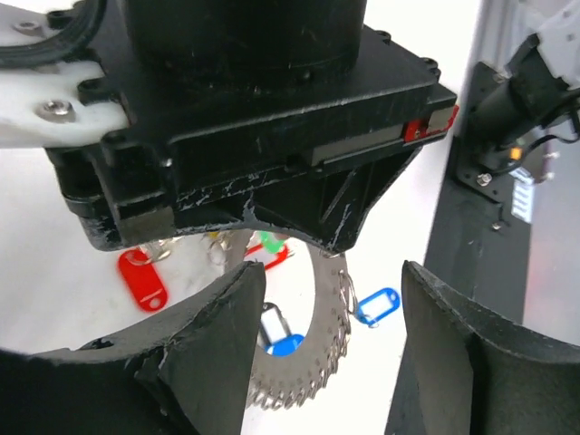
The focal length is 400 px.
[request] Along the image's horizontal, which way should someone push the blue tag at (381, 303) to move it toward the red tag at (141, 278), right or left?
[reply] Left.
[request] To line the red tag at (141, 278) up vertically with the blue tag at (381, 303) in the picture, must the red tag at (141, 278) slide to the left?
[reply] No.
